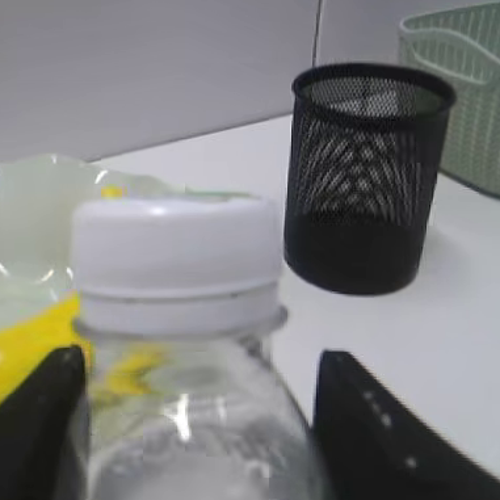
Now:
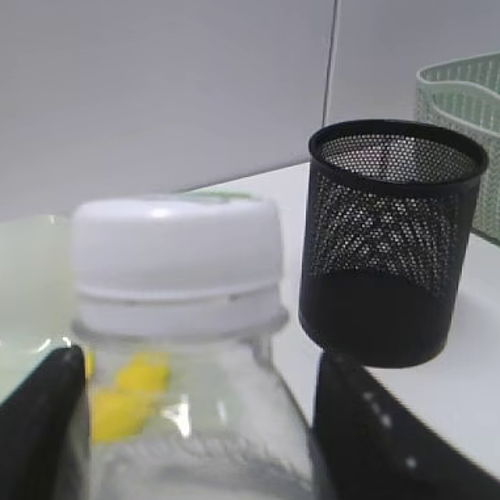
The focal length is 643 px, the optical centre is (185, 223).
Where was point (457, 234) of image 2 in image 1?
[426, 168]
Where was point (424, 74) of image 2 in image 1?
[407, 23]
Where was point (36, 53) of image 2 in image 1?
[34, 1]
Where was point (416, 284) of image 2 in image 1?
[389, 215]
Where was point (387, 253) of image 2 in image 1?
[367, 190]
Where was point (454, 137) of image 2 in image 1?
[429, 79]
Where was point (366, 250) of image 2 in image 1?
[347, 185]
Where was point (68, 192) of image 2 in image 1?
[67, 138]
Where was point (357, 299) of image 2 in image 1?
[336, 231]
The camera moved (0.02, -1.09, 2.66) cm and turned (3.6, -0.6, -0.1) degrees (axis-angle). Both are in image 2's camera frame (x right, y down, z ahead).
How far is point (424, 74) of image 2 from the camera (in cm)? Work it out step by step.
Same point in image 1: (407, 23)
Lens distortion: small
Without the rotation = (407, 23) rotated by (-3.6, 0.6, 0.1) degrees = (411, 66)
Parallax in x = 411 - 424 = -13 px
Pixels from centre = 411 - 185 = 226 px
Depth = (focal length * move right - pixels from centre * move ahead) / parallax = (643 * 0.02 - 226 * 2.66) / (-13) = (12.86 - 601.16) / (-13) = -588.3 / (-13) = 45.3 cm
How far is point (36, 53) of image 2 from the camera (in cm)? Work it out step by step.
Same point in image 1: (34, 1)
Lens distortion: small
Without the rotation = (34, 1) rotated by (-3.6, 0.6, 0.1) degrees = (44, 46)
Parallax in x = 44 - 36 = 8 px, too small to triangulate
Depth by eye ~ 40.0 cm
